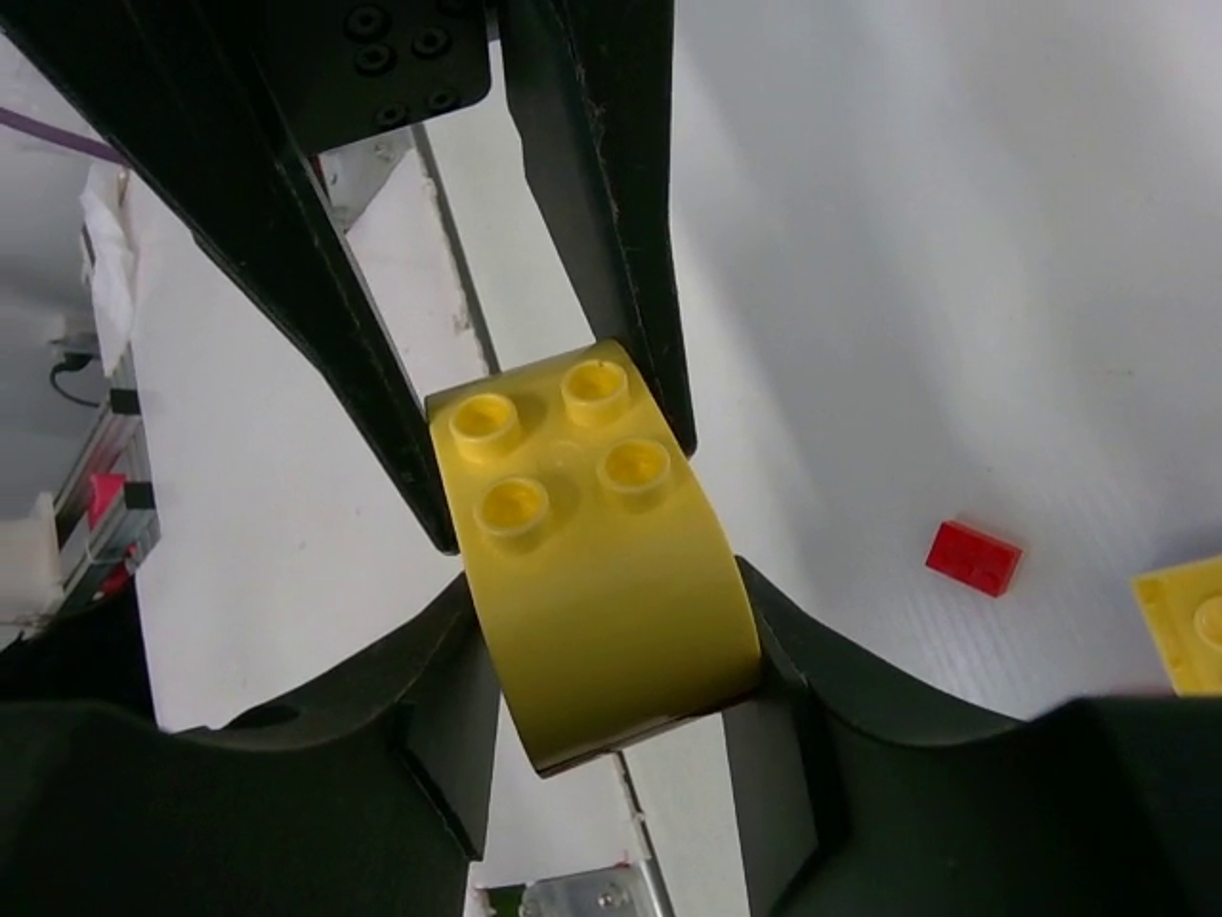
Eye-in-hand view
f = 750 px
Input: If the small red lego located at (x=965, y=554) is towed to the right on screen, is it being pulled toward the yellow brick located at (x=613, y=610)?
Output: no
Input: Suppose you skip the small red lego located at (x=965, y=554) except when it is nearer the camera than the yellow brick located at (x=613, y=610). Do you skip the small red lego located at (x=965, y=554)?
Output: yes
Input: Suppose a toss meant for the yellow brick located at (x=613, y=610) hit the small red lego located at (x=965, y=554) instead. Did it go wide to the right or left of the target, as seen by the camera?
Output: right
Input: Pulled directly away from the camera, would the small red lego located at (x=965, y=554) lead the way ahead of the yellow brick located at (x=613, y=610)?
Output: yes
Input: If a slot were just wide enough for the yellow brick located at (x=613, y=610) to pass through, could the small red lego located at (x=965, y=554) pass through it too?
Output: yes
Input: If you moved each item into the custom-cut foam slot meant for the other, which would drop in easily, the small red lego located at (x=965, y=554) or the yellow brick located at (x=613, y=610)?
Output: the small red lego
